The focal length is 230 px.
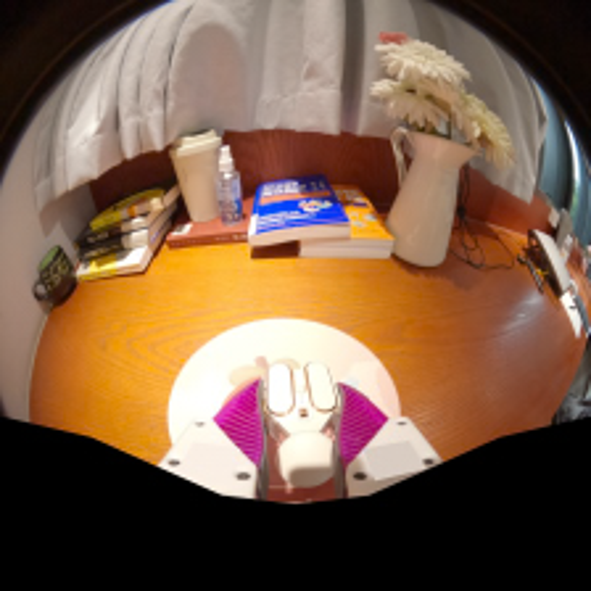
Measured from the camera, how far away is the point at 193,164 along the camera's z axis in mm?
294

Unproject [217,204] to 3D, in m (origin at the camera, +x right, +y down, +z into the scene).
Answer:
(-0.138, -0.159, 0.368)

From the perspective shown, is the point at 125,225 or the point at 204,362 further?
the point at 125,225

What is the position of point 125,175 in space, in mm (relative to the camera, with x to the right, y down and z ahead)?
(-383, -268, 352)

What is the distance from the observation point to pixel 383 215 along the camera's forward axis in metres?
0.46

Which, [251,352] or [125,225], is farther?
[125,225]

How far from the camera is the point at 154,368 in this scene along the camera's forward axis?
21.7 cm

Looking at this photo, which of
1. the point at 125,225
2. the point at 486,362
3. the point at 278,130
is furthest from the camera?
the point at 278,130

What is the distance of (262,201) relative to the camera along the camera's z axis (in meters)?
0.38

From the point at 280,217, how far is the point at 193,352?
223 millimetres

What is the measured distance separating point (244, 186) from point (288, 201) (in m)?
0.15

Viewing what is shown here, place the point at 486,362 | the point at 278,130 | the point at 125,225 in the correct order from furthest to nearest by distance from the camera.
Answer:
1. the point at 278,130
2. the point at 125,225
3. the point at 486,362

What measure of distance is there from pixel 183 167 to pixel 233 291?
22.2 cm

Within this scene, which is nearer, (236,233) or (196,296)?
(196,296)

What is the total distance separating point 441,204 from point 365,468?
34.8cm

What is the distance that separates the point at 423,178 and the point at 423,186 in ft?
0.04

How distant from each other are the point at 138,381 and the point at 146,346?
47 millimetres

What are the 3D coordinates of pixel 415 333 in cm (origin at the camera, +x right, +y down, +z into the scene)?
(14.7, 4.8, 25.6)

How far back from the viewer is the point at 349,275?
32.4 centimetres

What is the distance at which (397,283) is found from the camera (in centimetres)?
31.6

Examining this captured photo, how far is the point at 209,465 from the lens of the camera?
6.2 centimetres

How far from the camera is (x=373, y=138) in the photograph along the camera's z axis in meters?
0.39

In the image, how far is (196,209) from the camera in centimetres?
36.4
